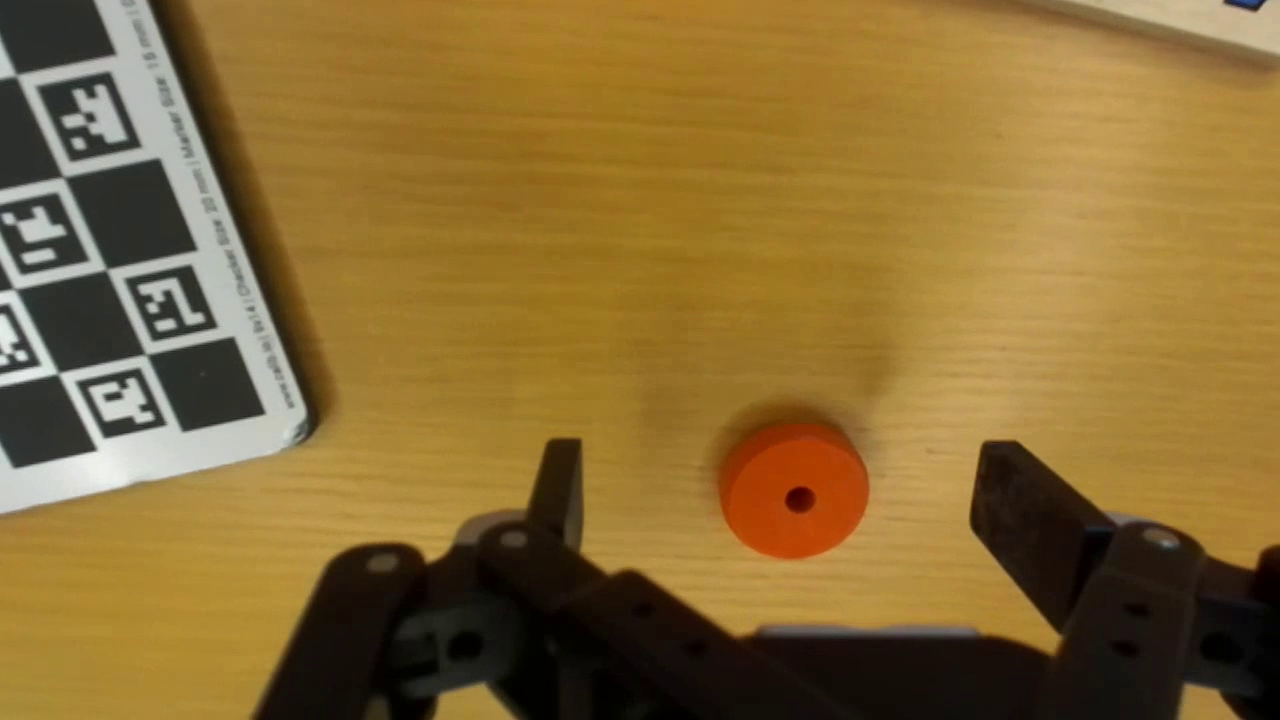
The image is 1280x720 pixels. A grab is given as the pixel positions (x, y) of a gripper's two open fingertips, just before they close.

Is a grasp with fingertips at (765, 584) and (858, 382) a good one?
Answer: Yes

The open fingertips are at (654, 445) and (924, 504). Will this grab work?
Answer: Yes

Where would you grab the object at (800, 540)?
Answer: [[685, 522], [899, 442]]

